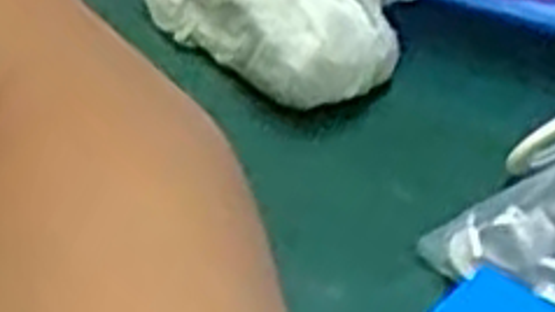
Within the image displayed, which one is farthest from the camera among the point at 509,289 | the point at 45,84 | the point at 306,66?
the point at 306,66

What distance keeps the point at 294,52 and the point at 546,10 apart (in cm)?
9.0

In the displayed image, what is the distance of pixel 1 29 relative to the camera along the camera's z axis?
0.260m

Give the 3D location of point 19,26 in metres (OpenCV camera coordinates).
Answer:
(-0.049, -0.025, 0.262)

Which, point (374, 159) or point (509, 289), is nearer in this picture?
point (509, 289)

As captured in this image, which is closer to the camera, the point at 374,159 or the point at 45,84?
the point at 45,84

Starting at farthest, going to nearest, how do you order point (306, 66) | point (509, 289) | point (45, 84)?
point (306, 66) → point (509, 289) → point (45, 84)

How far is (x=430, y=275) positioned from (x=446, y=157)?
5.8cm

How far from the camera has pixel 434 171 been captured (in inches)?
15.86

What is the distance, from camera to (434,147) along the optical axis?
41.4 cm

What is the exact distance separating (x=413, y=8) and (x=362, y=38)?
0.032 m

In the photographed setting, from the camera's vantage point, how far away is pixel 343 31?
40.0 centimetres

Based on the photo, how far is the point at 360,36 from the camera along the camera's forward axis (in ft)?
1.314

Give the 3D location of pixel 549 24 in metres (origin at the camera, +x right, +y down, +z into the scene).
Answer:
(0.084, -0.041, 0.435)

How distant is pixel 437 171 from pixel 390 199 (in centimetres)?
1.8

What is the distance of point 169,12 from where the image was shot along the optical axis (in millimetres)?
428

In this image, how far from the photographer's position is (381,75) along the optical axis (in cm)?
40.6

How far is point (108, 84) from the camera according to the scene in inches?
10.58

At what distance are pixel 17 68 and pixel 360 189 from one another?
156mm

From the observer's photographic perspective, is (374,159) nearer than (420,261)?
No

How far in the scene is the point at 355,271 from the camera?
367 millimetres

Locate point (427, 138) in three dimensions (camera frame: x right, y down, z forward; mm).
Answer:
(45, -5, 418)
